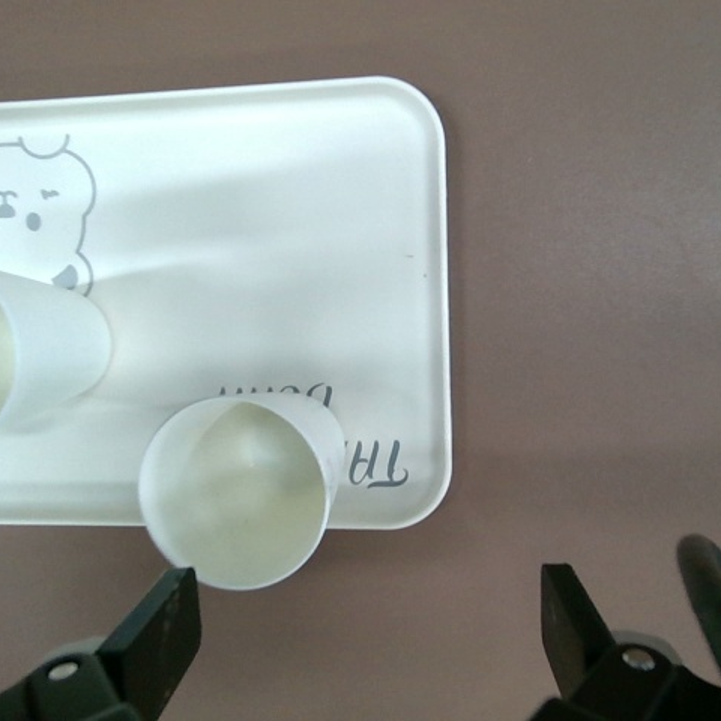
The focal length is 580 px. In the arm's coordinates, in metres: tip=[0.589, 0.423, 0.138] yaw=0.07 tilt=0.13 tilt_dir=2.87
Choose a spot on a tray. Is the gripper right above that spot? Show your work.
Tray: at (251, 232)
Spot straight below the gripper: (415, 461)
Error right in the image ≈ -0.082 m
Error up in the image ≈ 0.117 m
Image right, in the arm's axes = (cos(yaw), sin(yaw)) = (cos(0.07), sin(0.07)) = (0.998, 0.070)
Image up, in the arm's axes = (-sin(yaw), cos(yaw)) = (-0.070, 0.998)
Move = error right × image right + error up × image up = -0.082 × (0.998, 0.070) + 0.117 × (-0.070, 0.998) = (-0.090, 0.111) m
Target = tip + move = (0.589, 0.423) + (-0.090, 0.111) = (0.499, 0.534) m
Distance to move = √((-0.090)² + 0.111²) = 0.143 m
Lined up (within 0.02 m)? 0.143 ≥ 0.02, so no
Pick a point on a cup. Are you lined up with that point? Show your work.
Cup: at (15, 344)
Spot straight below the gripper: (415, 461)
Error right in the image ≈ -0.151 m
Error up in the image ≈ 0.064 m
Image right, in the arm's axes = (cos(yaw), sin(yaw)) = (cos(0.07), sin(0.07)) = (0.998, 0.070)
Image up, in the arm's axes = (-sin(yaw), cos(yaw)) = (-0.070, 0.998)
Move = error right × image right + error up × image up = -0.151 × (0.998, 0.070) + 0.064 × (-0.070, 0.998) = (-0.155, 0.053) m
Target = tip + move = (0.589, 0.423) + (-0.155, 0.053) = (0.434, 0.476) m
Distance to move = √((-0.155)² + 0.053²) = 0.164 m
Lined up (within 0.02 m)? 0.164 ≥ 0.02, so no
